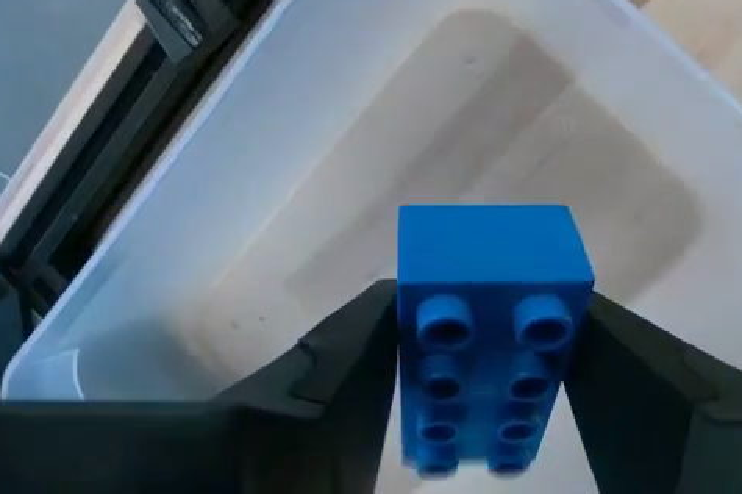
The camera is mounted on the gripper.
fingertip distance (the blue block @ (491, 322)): 0.9 inches
